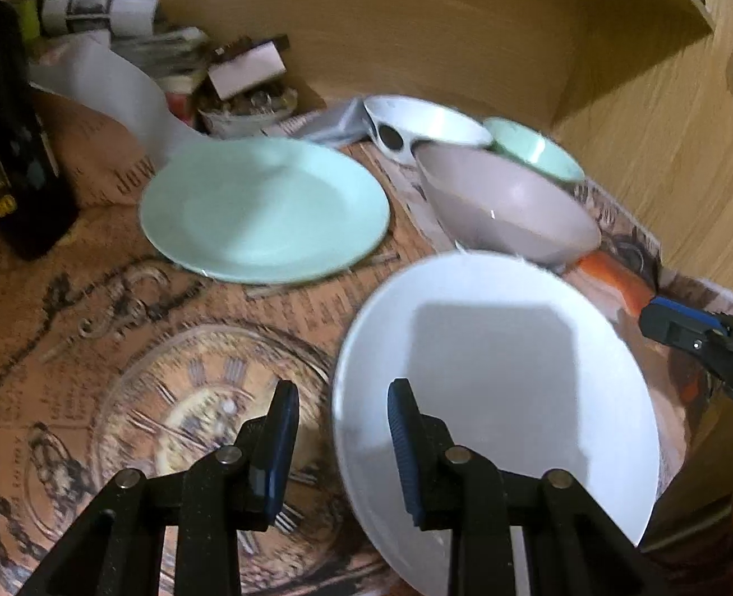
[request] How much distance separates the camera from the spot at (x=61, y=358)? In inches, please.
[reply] approximately 5.2 in
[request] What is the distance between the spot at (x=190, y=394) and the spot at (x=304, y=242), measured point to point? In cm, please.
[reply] approximately 12.6 cm
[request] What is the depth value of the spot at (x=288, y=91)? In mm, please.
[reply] approximately 319 mm
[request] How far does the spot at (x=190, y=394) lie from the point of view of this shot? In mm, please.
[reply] approximately 141 mm
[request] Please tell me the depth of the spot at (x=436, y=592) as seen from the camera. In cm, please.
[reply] approximately 7.4 cm
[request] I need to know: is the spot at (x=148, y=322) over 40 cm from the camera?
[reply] no
